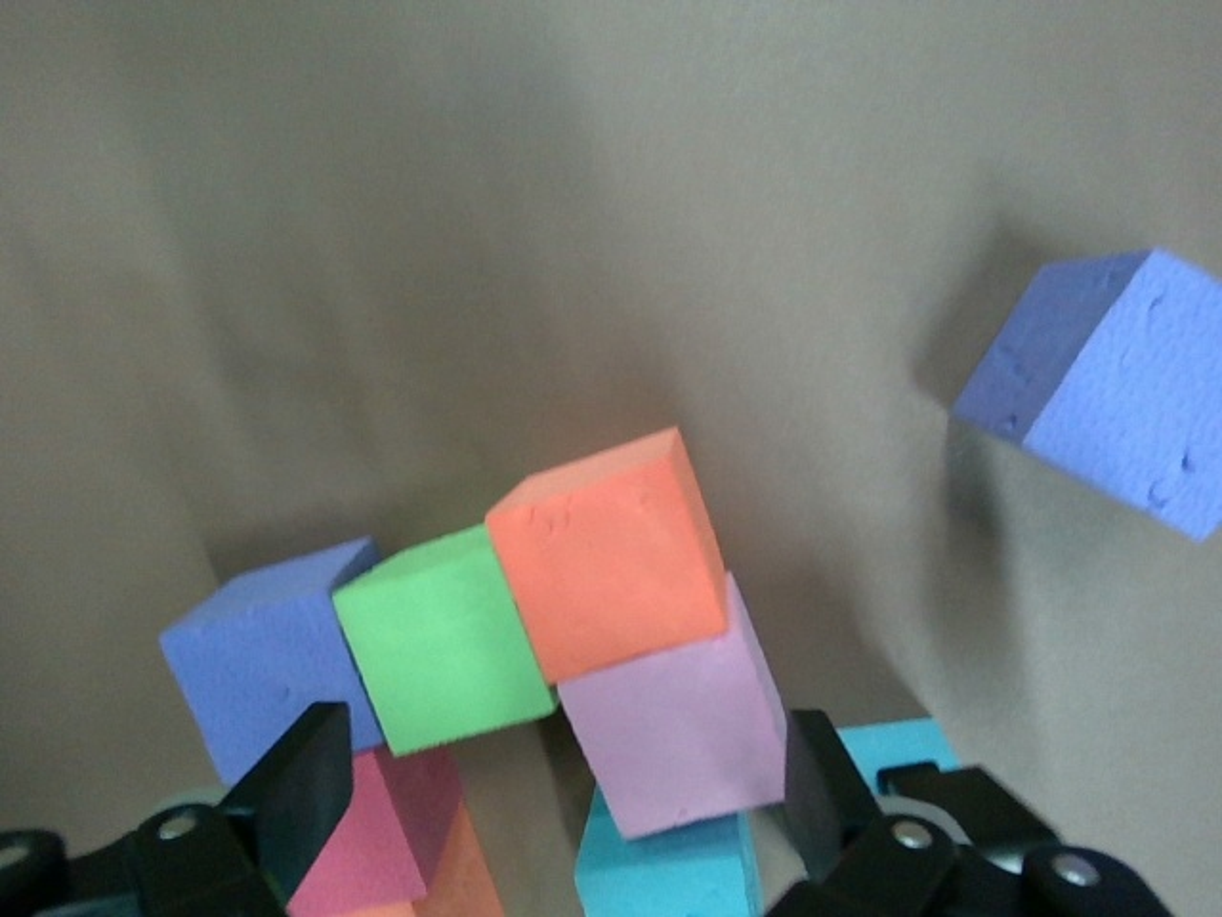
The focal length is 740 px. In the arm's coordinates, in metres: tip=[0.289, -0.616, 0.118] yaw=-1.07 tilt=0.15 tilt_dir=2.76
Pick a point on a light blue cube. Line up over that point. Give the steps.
Light blue cube: pixel (1100, 373)
Spot straight below the gripper: (609, 625)
Gap right in the image ≈ 0.138 m
Gap up in the image ≈ 0.076 m
Image right, in the arm's axes = (cos(yaw), sin(yaw)) = (cos(-1.07), sin(-1.07)) = (0.480, -0.877)
Image up, in the arm's axes = (-sin(yaw), cos(yaw)) = (0.877, 0.480)
Move = gap right × image right + gap up × image up = 0.138 × (0.480, -0.877) + 0.076 × (0.877, 0.480) = (0.133, -0.085) m
Goal = tip + move = (0.289, -0.616) + (0.133, -0.085) = (0.422, -0.701) m
Length of the move = √(0.133² + (-0.085)²) = 0.158 m
Lined up to begin with (within 0.02 m)? 0.158 ≥ 0.02, so no
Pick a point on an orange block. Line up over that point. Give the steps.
Orange block: pixel (604, 539)
Spot straight below the gripper: (609, 625)
Gap right in the image ≈ -0.001 m
Gap up in the image ≈ 0.028 m
Image right, in the arm's axes = (cos(yaw), sin(yaw)) = (cos(-1.07), sin(-1.07)) = (0.480, -0.877)
Image up, in the arm's axes = (-sin(yaw), cos(yaw)) = (0.877, 0.480)
Move = gap right × image right + gap up × image up = -0.001 × (0.480, -0.877) + 0.028 × (0.877, 0.480) = (0.024, 0.014) m
Goal = tip + move = (0.289, -0.616) + (0.024, 0.014) = (0.313, -0.602) m
Length of the move = √(0.024² + 0.014²) = 0.028 m
Lined up to begin with (within 0.02 m)? 0.028 ≥ 0.02, so no
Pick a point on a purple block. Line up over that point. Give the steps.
Purple block: pixel (680, 726)
Spot straight below the gripper: (609, 625)
Gap right in the image ≈ 0.022 m
Gap up in the image ≈ -0.034 m
Image right, in the arm's axes = (cos(yaw), sin(yaw)) = (cos(-1.07), sin(-1.07)) = (0.480, -0.877)
Image up, in the arm's axes = (-sin(yaw), cos(yaw)) = (0.877, 0.480)
Move = gap right × image right + gap up × image up = 0.022 × (0.480, -0.877) + (-0.034) × (0.877, 0.480) = (-0.019, -0.036) m
Goal = tip + move = (0.289, -0.616) + (-0.019, -0.036) = (0.270, -0.652) m
Length of the move = √((-0.019)² + (-0.036)²) = 0.041 m
Lined up to begin with (within 0.02 m)? 0.041 ≥ 0.02, so no
